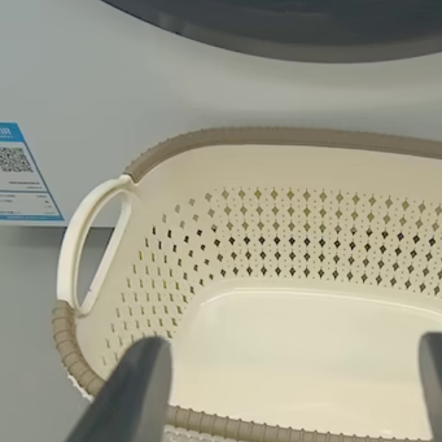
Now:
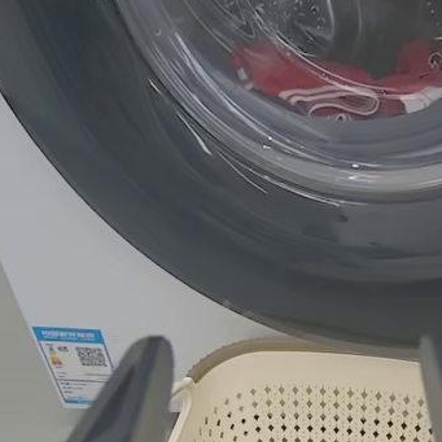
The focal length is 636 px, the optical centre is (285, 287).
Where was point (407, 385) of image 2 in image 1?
[391, 184]
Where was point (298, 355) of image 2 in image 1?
[263, 150]
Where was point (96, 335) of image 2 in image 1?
[14, 130]
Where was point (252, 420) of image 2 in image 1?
[209, 232]
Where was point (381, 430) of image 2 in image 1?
[359, 239]
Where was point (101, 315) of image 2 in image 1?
[18, 106]
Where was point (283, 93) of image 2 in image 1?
out of view
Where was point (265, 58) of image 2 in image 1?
out of view
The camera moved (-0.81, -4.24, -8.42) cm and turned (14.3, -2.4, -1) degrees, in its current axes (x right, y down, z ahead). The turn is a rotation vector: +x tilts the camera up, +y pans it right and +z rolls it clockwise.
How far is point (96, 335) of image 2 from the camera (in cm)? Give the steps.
Match in image 1: (14, 130)
Lens distortion: small
Without the rotation = (14, 130) rotated by (-14.3, 2.4, 1) degrees = (54, 289)
Shift in y = 289 - 335 = -46 px
Pixels from centre = 289 - 287 = 2 px
Depth = (focal length * move down - pixels from centre * move ahead) / shift = (636 * (-4.24) - 2 * (-8.42)) / (-46) = (-2696.64 - (-16.84)) / (-46) = -2679.8 / (-46) = 58.3 cm
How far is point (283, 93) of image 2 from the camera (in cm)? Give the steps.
Match in image 1: out of view, so can't triangulate
Depth: about 46.2 cm
